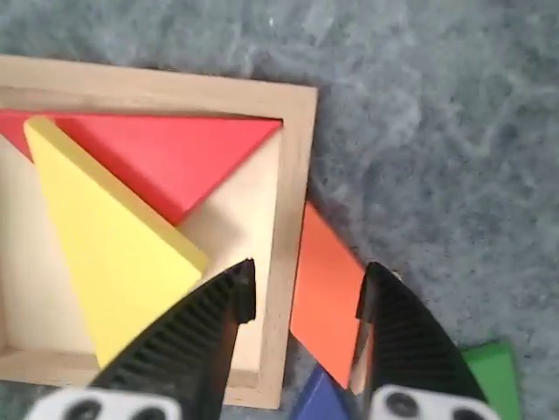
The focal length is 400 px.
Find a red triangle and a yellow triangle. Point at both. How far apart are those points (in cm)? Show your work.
Red triangle: pixel (166, 153), depth ≈ 13.1 cm
Yellow triangle: pixel (105, 249), depth ≈ 13.8 cm
Difference in the image plane ≈ 4.0 cm
Depth difference = 13.8 − 13.1 = 0.7 cm
Distance = √(difference in the image plane² + depth difference²) = √(4.0² + 0.7²) = 4.1 cm
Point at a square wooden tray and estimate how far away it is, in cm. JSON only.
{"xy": [293, 166], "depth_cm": 13.0}
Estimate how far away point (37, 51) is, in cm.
13.4
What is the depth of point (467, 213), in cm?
14.3
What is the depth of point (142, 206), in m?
0.13
